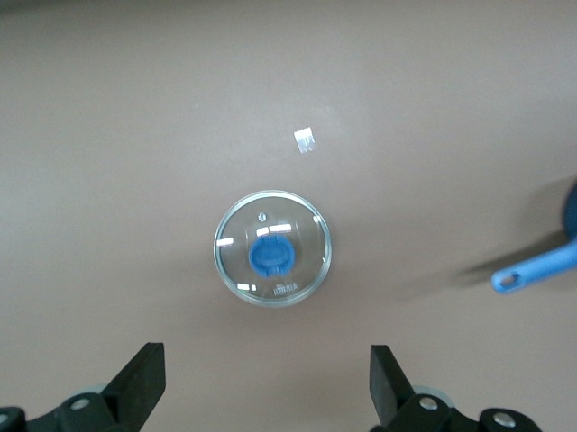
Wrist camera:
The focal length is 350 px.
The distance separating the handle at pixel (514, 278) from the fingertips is 16.0 inches.
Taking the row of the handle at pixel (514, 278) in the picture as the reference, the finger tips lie below it.
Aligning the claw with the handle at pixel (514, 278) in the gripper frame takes 11.6 inches right and 1.5 inches down.
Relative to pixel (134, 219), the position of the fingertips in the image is lower.
